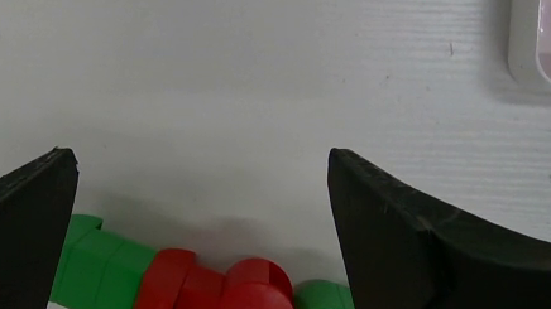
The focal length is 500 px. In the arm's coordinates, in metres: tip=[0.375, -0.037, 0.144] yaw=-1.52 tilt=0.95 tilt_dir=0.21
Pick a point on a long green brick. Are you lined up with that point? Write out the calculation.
Long green brick: pixel (94, 250)
Where the gripper would land if lowered vertically: (259, 144)
Gap right in the picture ≈ -0.079 m
Gap up in the picture ≈ -0.051 m
Picture right, in the arm's axes = (cos(yaw), sin(yaw)) = (cos(-1.52), sin(-1.52)) = (0.051, -0.999)
Picture up, in the arm's axes = (-sin(yaw), cos(yaw)) = (0.999, 0.051)
Move = gap right · picture right + gap up · picture up = -0.079 · (0.051, -0.999) + (-0.051) · (0.999, 0.051) = (-0.055, 0.076) m
Goal = tip + move = (0.375, -0.037) + (-0.055, 0.076) = (0.320, 0.039) m
Distance to move = √((-0.055)² + 0.076²) = 0.094 m
Lined up (within 0.02 m)? 0.094 ≥ 0.02, so no
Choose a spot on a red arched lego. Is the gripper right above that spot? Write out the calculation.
Red arched lego: pixel (164, 278)
Where the gripper would land if lowered vertically: (259, 144)
Gap right in the picture ≈ -0.041 m
Gap up in the picture ≈ -0.064 m
Picture right, in the arm's axes = (cos(yaw), sin(yaw)) = (cos(-1.52), sin(-1.52)) = (0.051, -0.999)
Picture up, in the arm's axes = (-sin(yaw), cos(yaw)) = (0.999, 0.051)
Move = gap right · picture right + gap up · picture up = -0.041 · (0.051, -0.999) + (-0.064) · (0.999, 0.051) = (-0.066, 0.038) m
Goal = tip + move = (0.375, -0.037) + (-0.066, 0.038) = (0.309, 0.001) m
Distance to move = √((-0.066)² + 0.038²) = 0.076 m
Lined up (within 0.02 m)? 0.076 ≥ 0.02, so no
